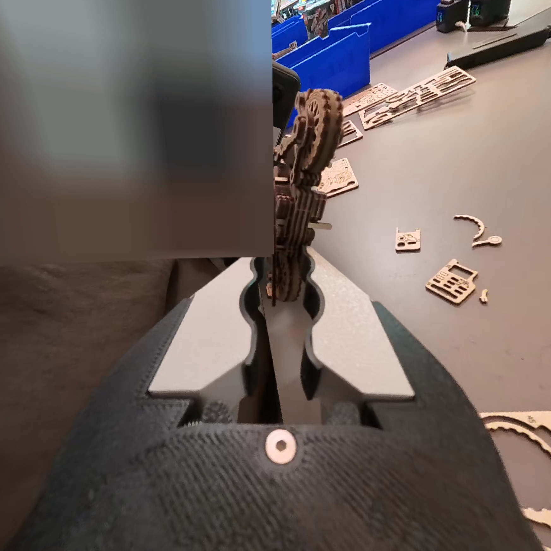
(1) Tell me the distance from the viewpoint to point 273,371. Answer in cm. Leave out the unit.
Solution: 22.7
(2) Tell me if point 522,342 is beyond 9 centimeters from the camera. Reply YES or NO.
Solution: YES.
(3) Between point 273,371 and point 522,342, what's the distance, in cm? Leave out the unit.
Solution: 18.1
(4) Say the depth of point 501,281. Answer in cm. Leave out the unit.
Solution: 19.0
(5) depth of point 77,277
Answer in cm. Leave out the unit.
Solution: 18.8
